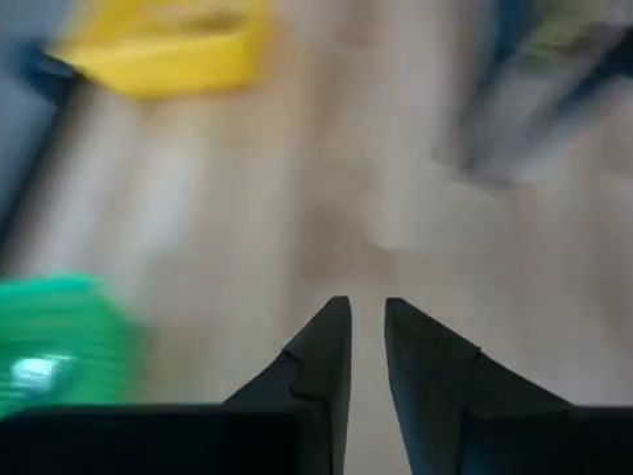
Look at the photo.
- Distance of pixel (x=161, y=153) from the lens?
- ~33.6 centimetres.
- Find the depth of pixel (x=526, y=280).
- ~22.0 centimetres.
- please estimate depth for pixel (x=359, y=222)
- ~26.3 centimetres.
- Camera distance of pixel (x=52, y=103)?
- ~37.8 centimetres.
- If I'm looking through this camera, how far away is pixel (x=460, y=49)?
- ~30.2 centimetres.
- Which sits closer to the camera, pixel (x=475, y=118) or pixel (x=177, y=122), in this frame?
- Pixel (x=475, y=118).
